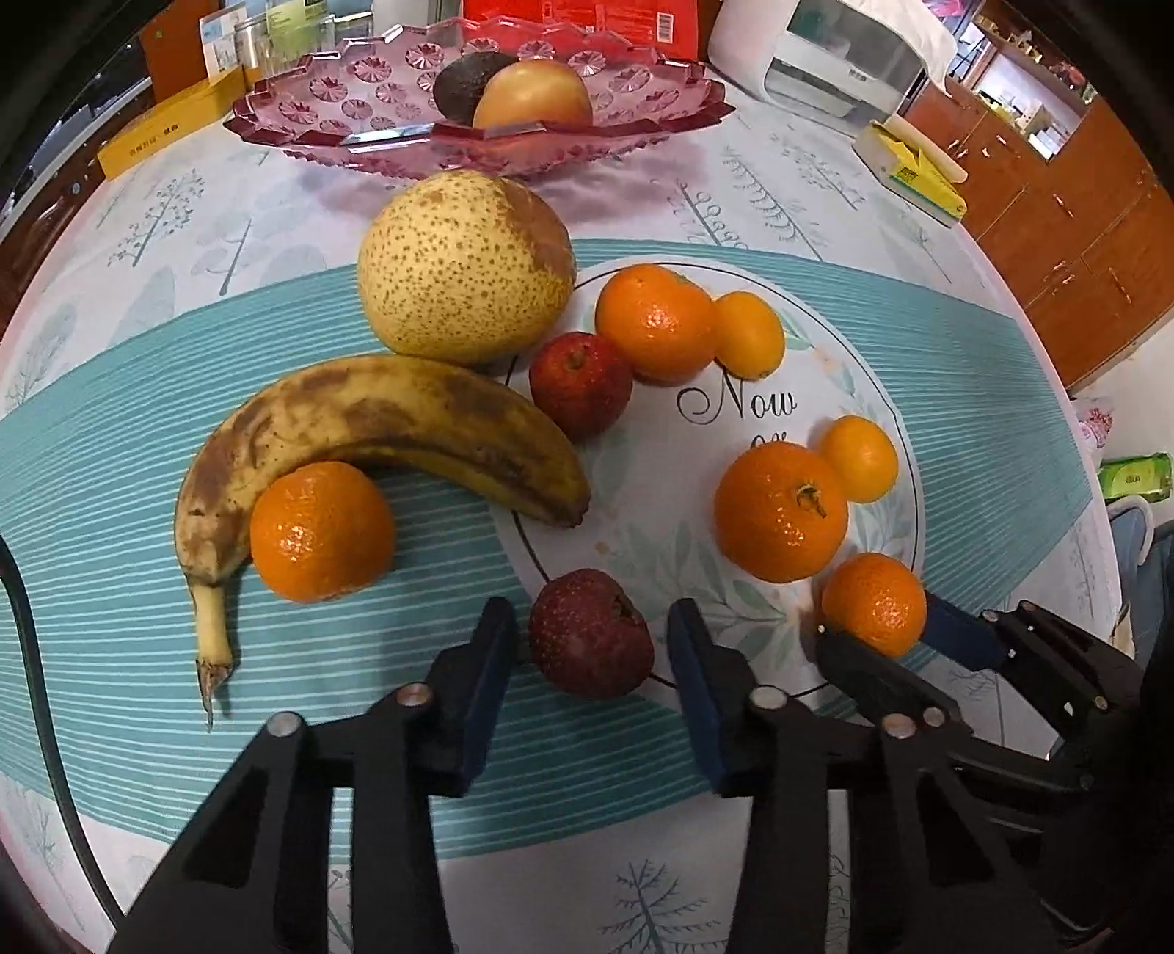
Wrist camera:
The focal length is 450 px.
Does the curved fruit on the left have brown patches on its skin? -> Yes, it does.
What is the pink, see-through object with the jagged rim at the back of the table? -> It is a decorative glass bowl.
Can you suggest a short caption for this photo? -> Robot grippers reaching for fruit on a table
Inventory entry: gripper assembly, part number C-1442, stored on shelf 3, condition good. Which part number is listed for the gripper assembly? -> C-1442
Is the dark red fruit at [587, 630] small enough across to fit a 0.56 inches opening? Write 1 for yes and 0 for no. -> 0
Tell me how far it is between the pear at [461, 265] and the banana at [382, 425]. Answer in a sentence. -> As the crow flies, the pear at [461, 265] to the banana at [382, 425] is 1.9 inches.
